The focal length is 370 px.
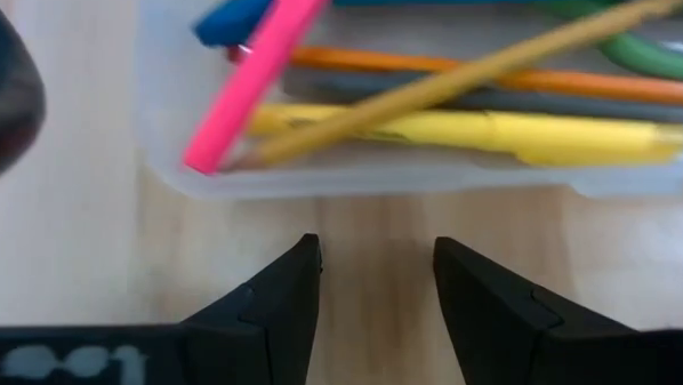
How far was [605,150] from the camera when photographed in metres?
0.10

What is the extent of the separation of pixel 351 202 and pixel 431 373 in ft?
0.18

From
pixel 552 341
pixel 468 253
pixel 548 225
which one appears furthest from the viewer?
pixel 548 225

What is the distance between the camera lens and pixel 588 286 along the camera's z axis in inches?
4.27

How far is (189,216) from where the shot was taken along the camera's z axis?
0.383 feet

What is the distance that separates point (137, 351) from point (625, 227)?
13.4cm

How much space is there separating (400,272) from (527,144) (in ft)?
0.17

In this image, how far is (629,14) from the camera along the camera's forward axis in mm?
103

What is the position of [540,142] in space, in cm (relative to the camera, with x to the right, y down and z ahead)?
(5.8, -1.5, 10.5)

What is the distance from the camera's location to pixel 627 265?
0.11 meters

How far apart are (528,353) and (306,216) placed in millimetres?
72

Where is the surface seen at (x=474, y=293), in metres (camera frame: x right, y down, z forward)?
(0.029, 0.022, 0.079)

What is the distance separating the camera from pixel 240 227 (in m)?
0.12

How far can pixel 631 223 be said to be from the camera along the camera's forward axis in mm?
113

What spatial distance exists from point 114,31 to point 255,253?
9.2 cm

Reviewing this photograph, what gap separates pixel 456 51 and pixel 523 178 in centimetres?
4.8

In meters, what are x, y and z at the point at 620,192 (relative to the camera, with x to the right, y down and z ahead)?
(0.089, 0.000, 0.115)

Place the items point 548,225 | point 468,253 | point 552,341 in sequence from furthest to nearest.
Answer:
point 548,225 → point 468,253 → point 552,341

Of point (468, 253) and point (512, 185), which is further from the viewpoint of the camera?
point (512, 185)

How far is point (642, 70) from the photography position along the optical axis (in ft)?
0.36

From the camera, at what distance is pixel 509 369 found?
0.07 m
